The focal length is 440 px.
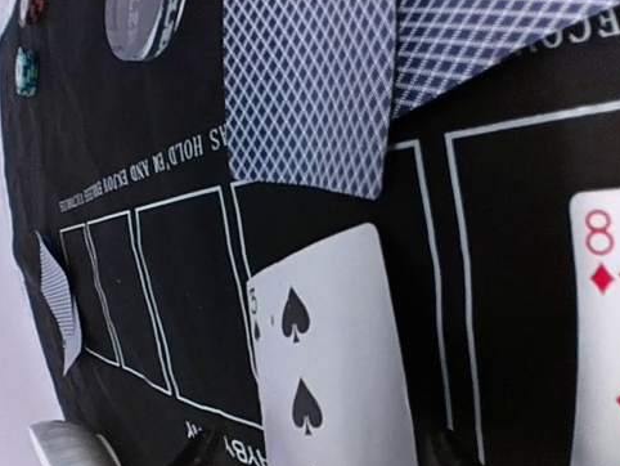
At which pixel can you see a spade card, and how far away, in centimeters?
(335,403), 10.7 centimeters

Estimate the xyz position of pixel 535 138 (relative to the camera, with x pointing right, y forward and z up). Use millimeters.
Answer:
(44, 76, 18)

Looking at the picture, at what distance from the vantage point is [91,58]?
20.9cm

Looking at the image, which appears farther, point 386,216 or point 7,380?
point 7,380

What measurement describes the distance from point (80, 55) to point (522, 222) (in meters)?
0.250

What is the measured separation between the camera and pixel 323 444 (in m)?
0.109

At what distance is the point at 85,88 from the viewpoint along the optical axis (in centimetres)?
22.0

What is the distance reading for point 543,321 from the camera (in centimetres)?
8.1

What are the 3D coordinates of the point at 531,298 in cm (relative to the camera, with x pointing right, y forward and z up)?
(4.6, 8.2, -1.4)

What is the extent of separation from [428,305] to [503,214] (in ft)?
0.095

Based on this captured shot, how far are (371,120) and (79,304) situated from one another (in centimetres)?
28.9

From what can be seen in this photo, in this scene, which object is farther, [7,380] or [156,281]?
[7,380]

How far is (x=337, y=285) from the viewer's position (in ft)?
0.352

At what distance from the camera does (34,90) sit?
30.7 centimetres

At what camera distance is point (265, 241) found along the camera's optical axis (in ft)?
0.444

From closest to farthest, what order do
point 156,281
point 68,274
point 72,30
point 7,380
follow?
point 156,281 → point 72,30 → point 68,274 → point 7,380

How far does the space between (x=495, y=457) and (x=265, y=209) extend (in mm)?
96

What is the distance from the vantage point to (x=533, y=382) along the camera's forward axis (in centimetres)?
8.5
